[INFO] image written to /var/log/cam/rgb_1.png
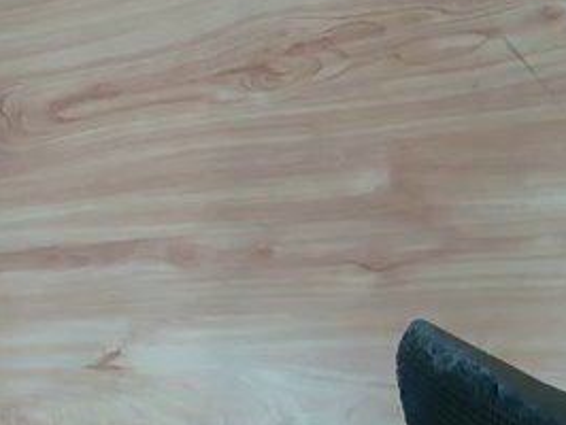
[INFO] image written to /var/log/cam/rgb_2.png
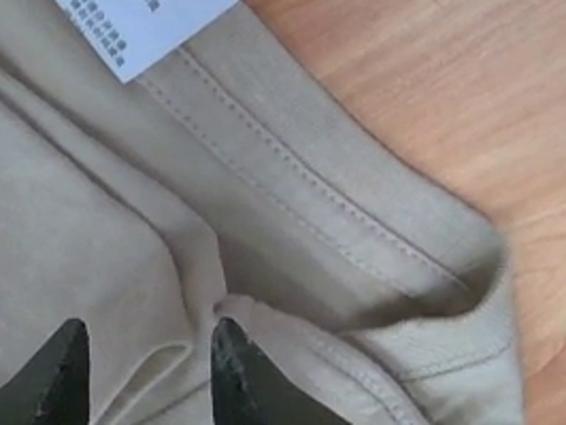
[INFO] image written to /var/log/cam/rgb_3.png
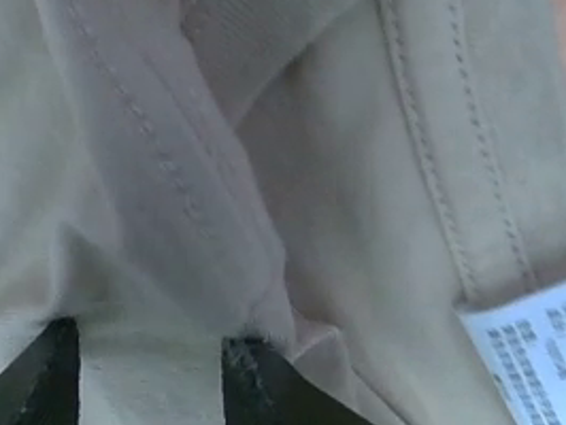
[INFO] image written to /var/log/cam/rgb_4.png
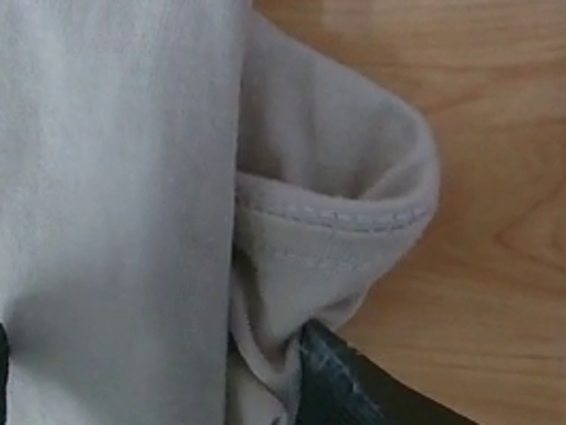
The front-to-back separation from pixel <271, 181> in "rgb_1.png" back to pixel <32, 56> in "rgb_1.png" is 68 millimeters.
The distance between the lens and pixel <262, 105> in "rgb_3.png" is 134 millimeters.
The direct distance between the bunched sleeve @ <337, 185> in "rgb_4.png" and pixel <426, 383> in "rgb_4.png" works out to 41 millimeters.
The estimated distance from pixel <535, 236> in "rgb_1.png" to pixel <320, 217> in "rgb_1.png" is 104 millimeters.
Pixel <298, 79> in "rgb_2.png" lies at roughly 166 millimeters from the camera.
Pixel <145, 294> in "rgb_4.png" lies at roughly 132 millimeters from the camera.
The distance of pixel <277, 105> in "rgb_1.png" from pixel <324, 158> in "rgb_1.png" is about 42 millimeters.
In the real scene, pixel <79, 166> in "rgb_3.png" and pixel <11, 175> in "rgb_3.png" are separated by 13 millimeters, point to point.
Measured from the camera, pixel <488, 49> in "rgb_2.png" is 165 millimeters away.
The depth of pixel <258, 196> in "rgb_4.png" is 127 millimeters.
